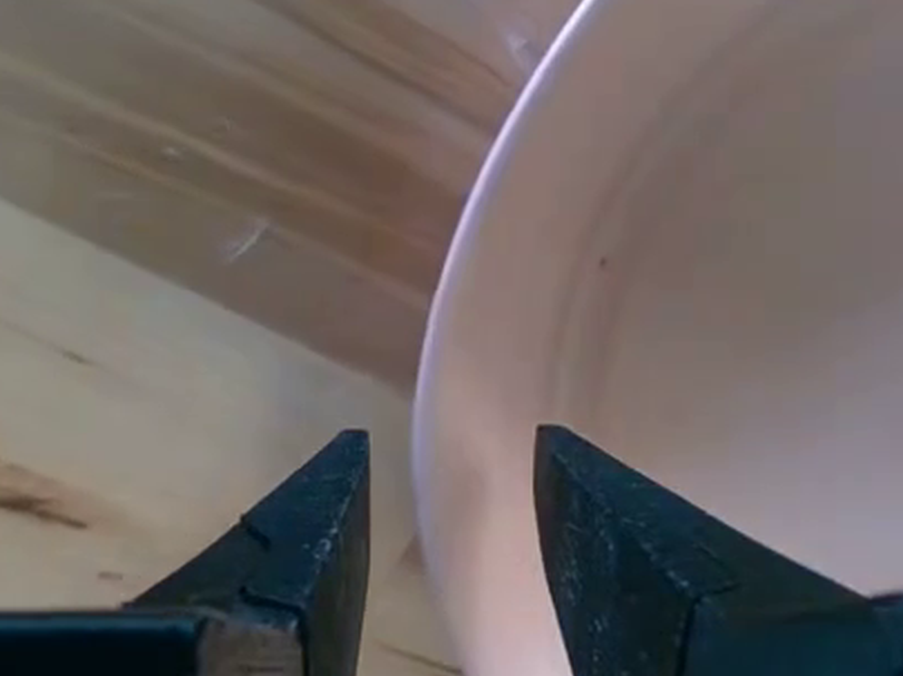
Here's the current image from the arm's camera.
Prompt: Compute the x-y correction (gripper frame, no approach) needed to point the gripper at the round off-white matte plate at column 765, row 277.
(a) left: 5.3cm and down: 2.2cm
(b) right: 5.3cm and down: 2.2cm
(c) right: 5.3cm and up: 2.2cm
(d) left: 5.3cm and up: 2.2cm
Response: (c) right: 5.3cm and up: 2.2cm

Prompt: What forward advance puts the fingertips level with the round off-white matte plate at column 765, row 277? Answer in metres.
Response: 0.022m

